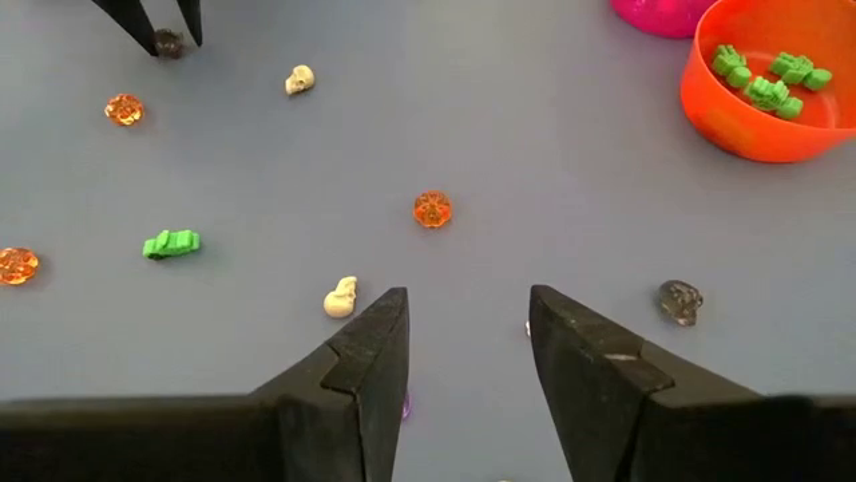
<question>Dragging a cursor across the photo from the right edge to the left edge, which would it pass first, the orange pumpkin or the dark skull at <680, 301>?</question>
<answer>the dark skull</answer>
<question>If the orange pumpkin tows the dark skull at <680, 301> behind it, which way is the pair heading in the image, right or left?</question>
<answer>left</answer>
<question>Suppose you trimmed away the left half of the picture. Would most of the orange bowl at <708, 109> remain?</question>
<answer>yes</answer>
